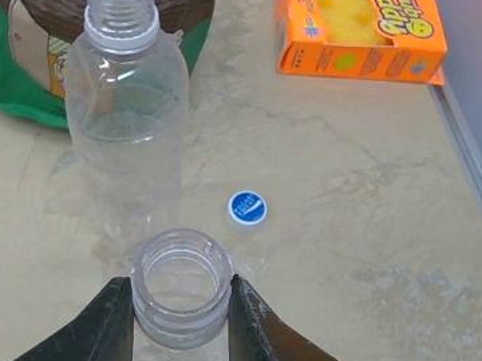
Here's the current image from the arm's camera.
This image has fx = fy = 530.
Say how far the bottle at (126, 68) is from the blue cap at (248, 206).
(A) 4.2 centimeters
(B) 18.5 centimeters
(C) 6.9 centimeters
(D) 11.3 centimeters
B
Please check if the blue cap's width goes beyond 7 centimeters.
(A) No
(B) Yes
A
what depth is the bottle at (126, 68) at
(A) 15.7 centimeters
(B) 23.1 centimeters
(C) 10.7 centimeters
(D) 7.3 centimeters
B
